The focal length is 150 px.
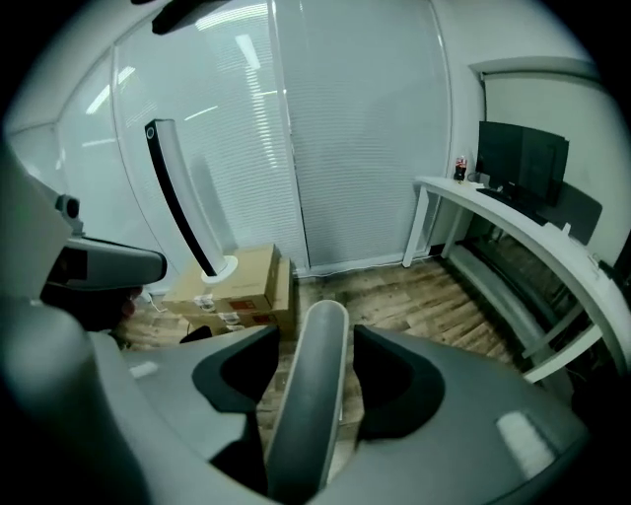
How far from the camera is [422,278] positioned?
1096 mm

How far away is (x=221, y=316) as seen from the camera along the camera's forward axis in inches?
28.32

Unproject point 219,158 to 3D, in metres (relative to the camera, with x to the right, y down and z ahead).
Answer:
(-0.540, -0.548, 0.677)

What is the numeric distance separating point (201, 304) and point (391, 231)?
4.512 ft

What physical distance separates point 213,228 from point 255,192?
405 millimetres

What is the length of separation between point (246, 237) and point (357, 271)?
916 mm

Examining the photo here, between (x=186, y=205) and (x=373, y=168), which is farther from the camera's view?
(x=373, y=168)

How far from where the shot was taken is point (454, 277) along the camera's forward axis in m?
1.042

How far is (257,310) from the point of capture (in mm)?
714

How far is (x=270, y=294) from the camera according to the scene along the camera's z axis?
0.735m

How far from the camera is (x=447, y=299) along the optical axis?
0.899m

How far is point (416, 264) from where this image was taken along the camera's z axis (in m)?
1.229

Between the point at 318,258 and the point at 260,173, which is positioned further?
the point at 318,258

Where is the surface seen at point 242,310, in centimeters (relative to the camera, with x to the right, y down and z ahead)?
(-37.5, 28.4, 70.4)

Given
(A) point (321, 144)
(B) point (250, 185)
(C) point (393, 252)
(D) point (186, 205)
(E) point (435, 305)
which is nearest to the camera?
(D) point (186, 205)

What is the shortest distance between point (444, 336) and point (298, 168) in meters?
1.367

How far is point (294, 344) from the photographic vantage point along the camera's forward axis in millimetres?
805
